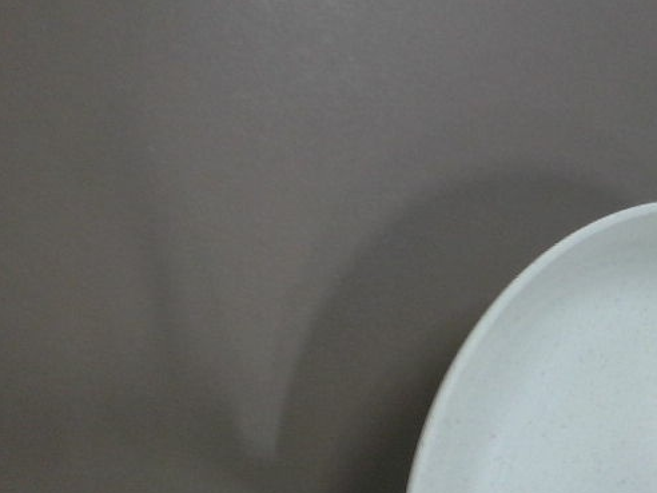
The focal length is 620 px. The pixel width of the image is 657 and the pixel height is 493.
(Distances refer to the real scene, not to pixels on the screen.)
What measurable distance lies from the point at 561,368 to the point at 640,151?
97 mm

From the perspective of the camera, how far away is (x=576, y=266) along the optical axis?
18.0 cm

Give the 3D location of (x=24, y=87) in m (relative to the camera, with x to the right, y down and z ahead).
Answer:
(-0.078, -0.041, 0.165)

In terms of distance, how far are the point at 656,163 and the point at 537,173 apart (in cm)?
5.6

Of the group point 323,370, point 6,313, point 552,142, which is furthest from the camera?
point 552,142

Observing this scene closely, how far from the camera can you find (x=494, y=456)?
17.9 centimetres

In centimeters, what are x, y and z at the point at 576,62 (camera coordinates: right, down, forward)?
(9.1, -6.8, 22.4)

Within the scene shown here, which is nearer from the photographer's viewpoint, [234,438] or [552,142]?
[234,438]

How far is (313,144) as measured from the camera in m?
0.19

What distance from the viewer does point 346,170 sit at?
19.0cm

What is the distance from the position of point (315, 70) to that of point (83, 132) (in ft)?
0.23

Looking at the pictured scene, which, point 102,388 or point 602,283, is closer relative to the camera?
point 102,388

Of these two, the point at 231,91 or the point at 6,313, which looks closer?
the point at 6,313

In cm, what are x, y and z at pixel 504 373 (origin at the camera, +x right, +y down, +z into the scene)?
(5.1, 3.7, 17.8)

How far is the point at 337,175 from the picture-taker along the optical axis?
0.19m

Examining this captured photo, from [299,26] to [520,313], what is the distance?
0.355ft

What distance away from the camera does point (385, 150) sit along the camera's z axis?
19.5 centimetres

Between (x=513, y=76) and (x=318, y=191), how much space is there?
85 mm

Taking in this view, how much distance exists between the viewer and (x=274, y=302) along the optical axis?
7.02 inches

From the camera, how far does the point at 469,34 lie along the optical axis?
0.689 feet

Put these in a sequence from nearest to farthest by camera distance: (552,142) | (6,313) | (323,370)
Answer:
(6,313) < (323,370) < (552,142)

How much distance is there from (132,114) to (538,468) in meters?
0.15

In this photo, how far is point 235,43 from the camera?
0.18 m
